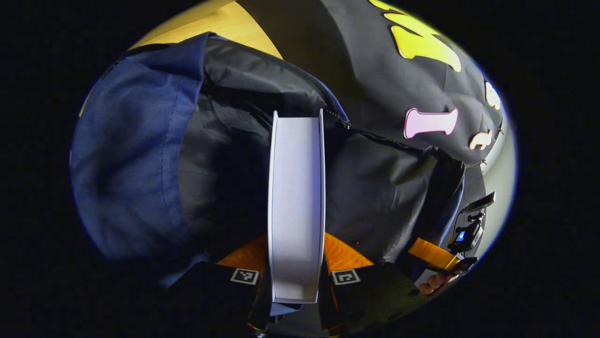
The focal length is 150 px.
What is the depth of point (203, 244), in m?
0.108
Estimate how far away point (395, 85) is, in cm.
30.4
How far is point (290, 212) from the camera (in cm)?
9.8
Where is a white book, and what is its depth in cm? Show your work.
Position in the image: (296, 206)
Endpoints: (267, 207), (325, 207)
Size in pixels = 325 - 267 = 58 px
Actual size ~ 3.9 cm
Distance from the camera = focal length * actual size / size in pixels = 150 * 3.9 / 58 = 10.1 cm
